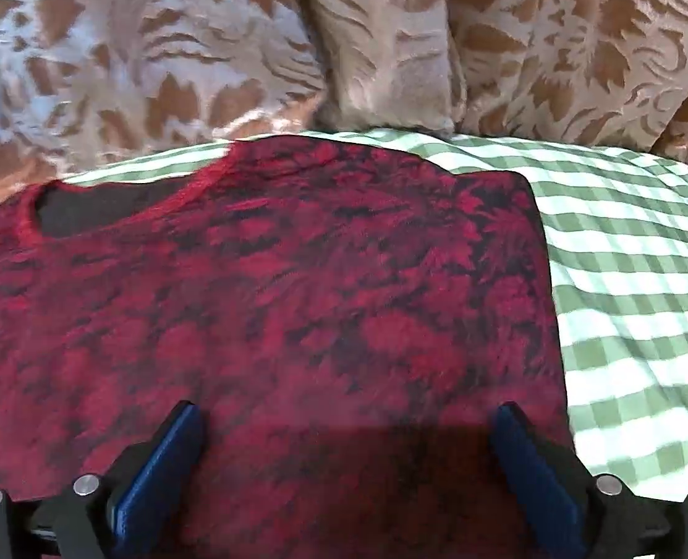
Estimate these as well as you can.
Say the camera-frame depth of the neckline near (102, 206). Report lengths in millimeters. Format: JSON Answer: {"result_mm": 202}
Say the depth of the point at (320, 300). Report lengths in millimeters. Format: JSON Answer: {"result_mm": 121}
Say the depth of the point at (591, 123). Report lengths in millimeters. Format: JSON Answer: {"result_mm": 295}
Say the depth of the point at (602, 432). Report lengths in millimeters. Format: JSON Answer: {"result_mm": 131}
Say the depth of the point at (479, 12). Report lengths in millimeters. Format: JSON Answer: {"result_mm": 183}
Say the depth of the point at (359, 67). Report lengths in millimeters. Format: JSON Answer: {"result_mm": 234}
